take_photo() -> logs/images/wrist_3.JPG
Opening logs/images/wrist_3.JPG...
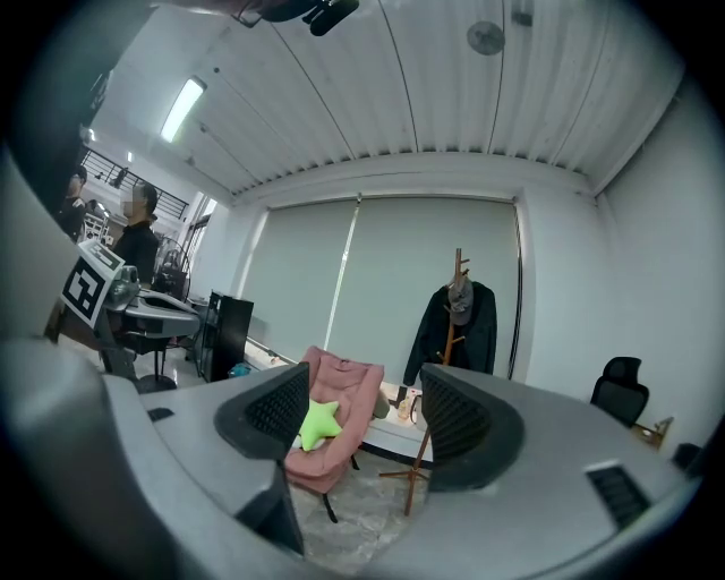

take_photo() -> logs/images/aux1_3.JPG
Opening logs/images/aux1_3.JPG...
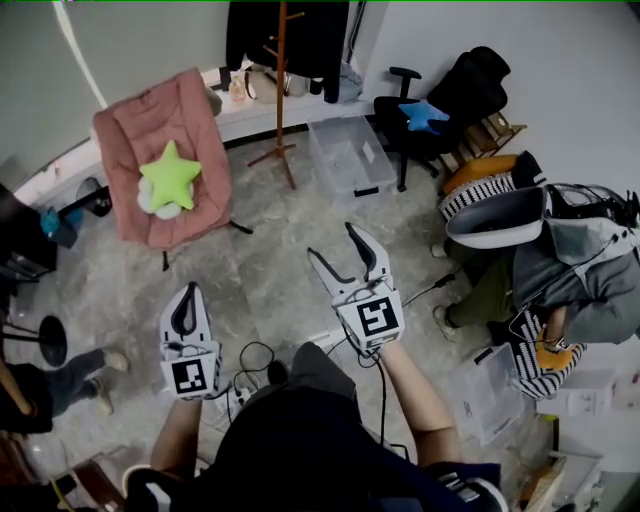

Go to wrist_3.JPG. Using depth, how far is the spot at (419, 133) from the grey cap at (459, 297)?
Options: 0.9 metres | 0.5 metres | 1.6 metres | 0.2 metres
1.6 metres
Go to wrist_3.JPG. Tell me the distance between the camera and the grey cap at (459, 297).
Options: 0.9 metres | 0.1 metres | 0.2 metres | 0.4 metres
0.9 metres
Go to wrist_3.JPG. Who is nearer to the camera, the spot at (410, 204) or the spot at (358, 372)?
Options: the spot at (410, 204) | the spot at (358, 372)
the spot at (358, 372)
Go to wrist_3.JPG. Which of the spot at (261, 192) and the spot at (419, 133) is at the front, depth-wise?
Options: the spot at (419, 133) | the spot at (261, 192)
the spot at (419, 133)
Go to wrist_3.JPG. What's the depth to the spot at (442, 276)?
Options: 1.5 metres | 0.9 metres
1.5 metres
